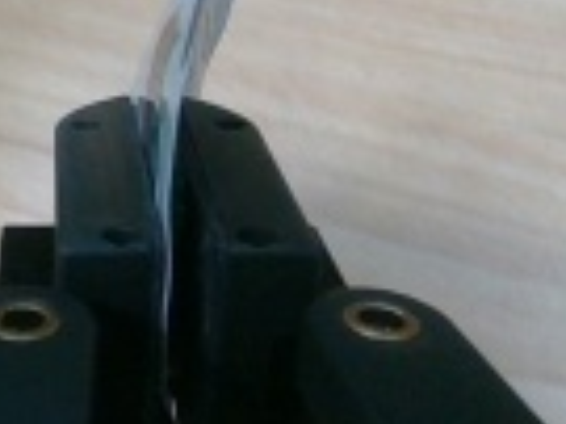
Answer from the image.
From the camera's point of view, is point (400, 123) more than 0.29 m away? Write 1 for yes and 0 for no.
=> 0
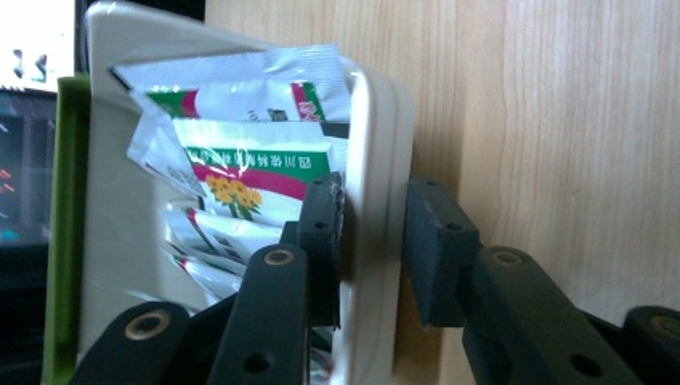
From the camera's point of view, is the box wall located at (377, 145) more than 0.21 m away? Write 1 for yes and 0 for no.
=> 0
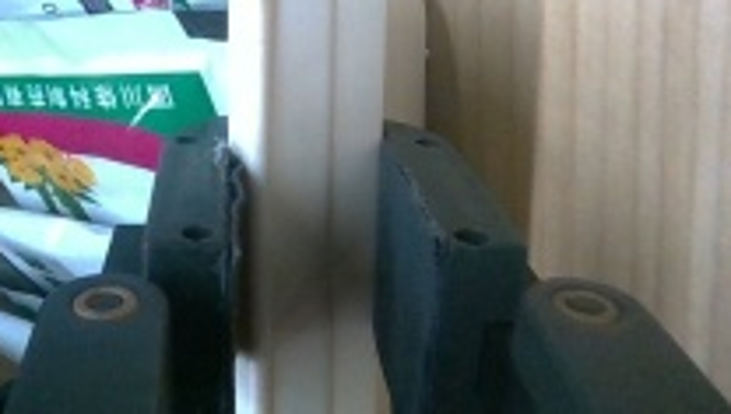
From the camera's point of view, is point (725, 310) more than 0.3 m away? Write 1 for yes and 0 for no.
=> 0
